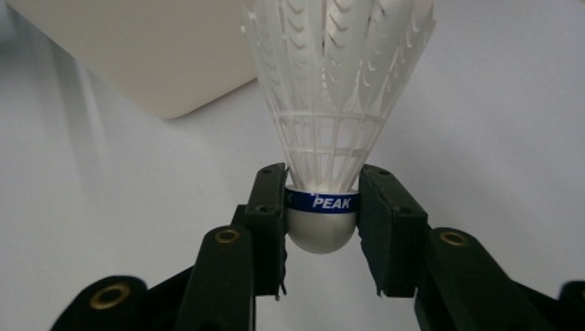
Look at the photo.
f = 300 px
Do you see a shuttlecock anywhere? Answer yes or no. yes
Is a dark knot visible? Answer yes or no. no
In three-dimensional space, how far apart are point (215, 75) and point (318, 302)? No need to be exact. about 17 centimetres
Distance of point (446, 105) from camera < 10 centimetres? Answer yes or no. no
